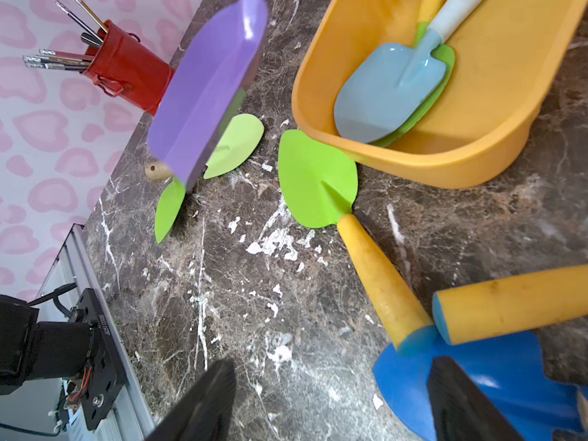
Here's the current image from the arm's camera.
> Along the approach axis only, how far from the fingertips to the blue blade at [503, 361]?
That'd be 4.0 cm.
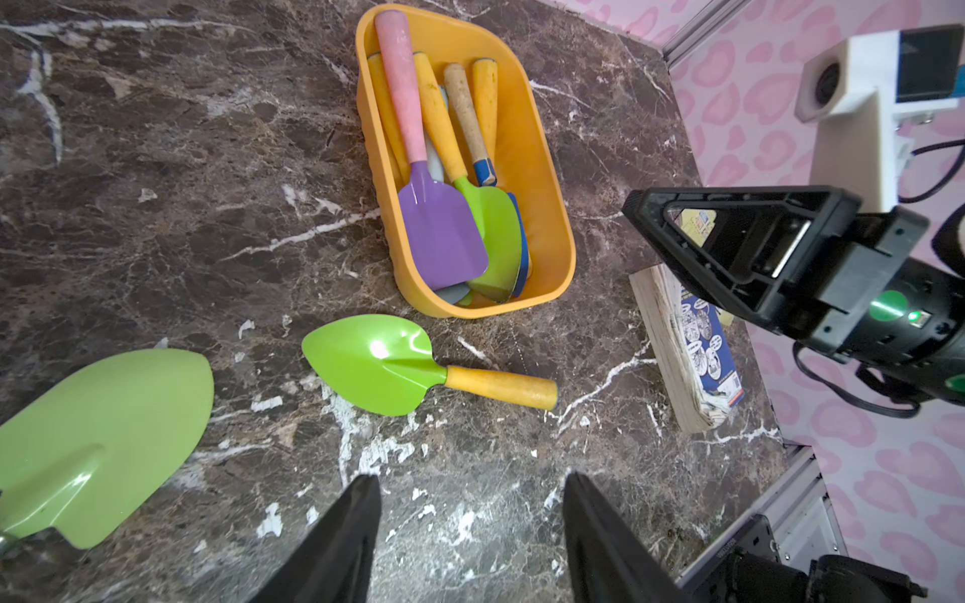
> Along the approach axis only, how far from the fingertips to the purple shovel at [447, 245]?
That'd be 21.2 cm.
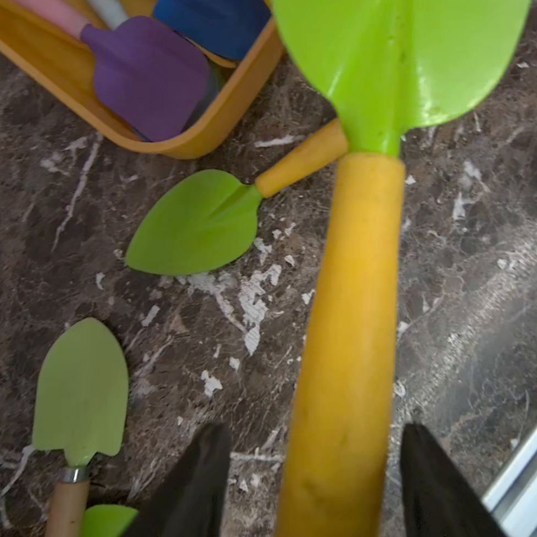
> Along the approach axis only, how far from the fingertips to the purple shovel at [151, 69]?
That'd be 23.8 cm.
